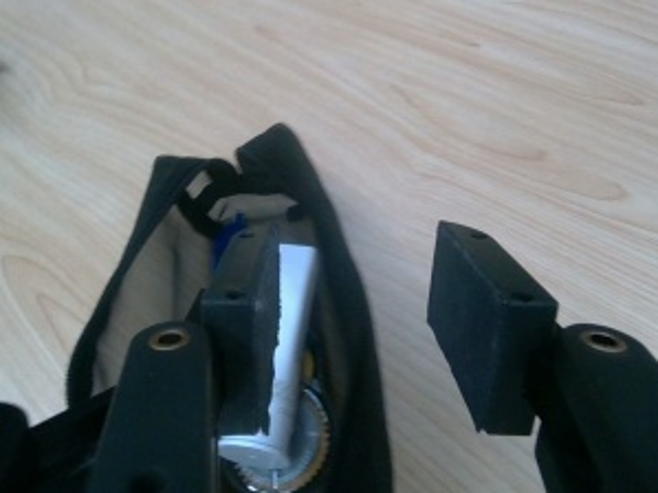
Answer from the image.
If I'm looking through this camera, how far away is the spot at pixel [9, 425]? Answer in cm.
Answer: 5.6 cm
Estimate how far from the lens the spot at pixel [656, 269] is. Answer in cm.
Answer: 21.9 cm
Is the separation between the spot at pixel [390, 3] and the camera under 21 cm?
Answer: No
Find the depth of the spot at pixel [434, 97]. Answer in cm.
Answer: 28.6 cm
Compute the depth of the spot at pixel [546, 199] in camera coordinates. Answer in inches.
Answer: 9.6 in
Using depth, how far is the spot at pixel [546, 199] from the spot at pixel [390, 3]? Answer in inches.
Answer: 7.3 in
